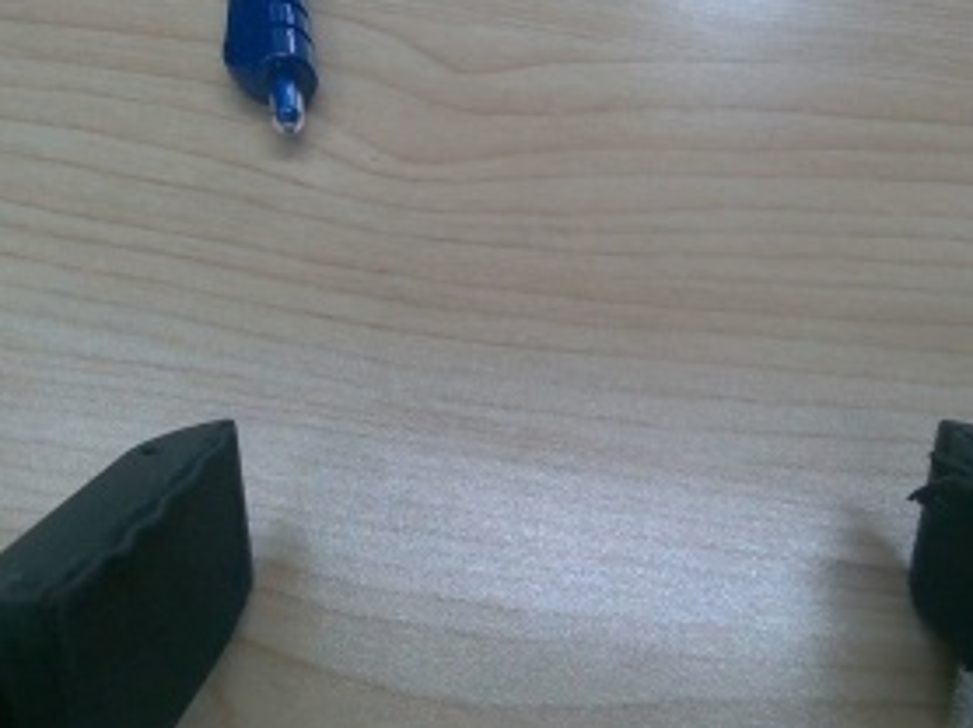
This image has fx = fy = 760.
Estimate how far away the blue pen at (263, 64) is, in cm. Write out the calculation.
Actual span ≈ 1.6 cm
Edges: (225, 64), (313, 64)
Apparent span = 313 − 225 = 88 px
Distance = focal length × actual span / apparent span = 760 × 1.6 / 88 = 13.8 cm
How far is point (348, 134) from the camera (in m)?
0.138
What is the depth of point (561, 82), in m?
0.143
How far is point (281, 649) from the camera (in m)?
0.097
